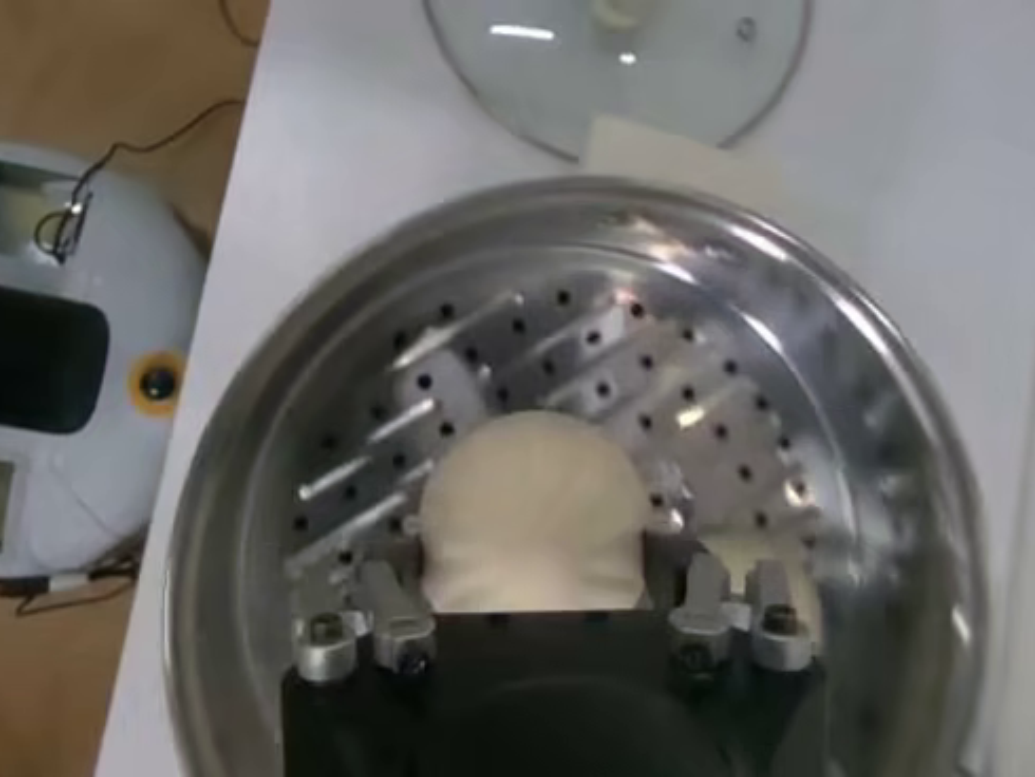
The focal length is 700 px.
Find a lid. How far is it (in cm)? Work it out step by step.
Location: (683, 85)
Endpoints: (461, 79), (788, 79)
Span in pixels = 788 - 461 = 327 px
True span ~ 23.7 cm
Distance = focal length * true span / span in pixels = 700 * 23.7 / 327 = 50.7 cm
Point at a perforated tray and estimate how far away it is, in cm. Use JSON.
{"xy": [533, 349], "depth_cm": 32.0}
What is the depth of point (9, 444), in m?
0.893
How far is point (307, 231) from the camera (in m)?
0.461
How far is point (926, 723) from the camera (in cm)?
26.3
